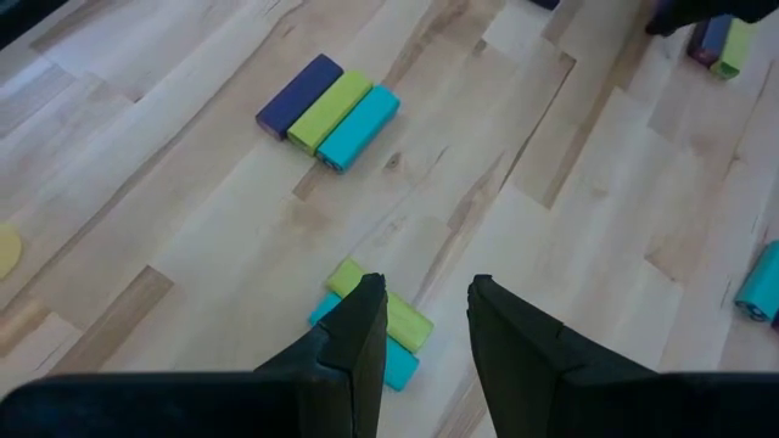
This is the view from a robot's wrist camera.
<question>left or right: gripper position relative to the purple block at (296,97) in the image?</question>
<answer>right</answer>
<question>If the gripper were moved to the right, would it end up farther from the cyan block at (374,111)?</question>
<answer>yes</answer>
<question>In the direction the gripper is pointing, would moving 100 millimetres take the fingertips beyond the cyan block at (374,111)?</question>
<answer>no</answer>
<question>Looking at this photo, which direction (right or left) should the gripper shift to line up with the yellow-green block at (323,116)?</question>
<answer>left</answer>
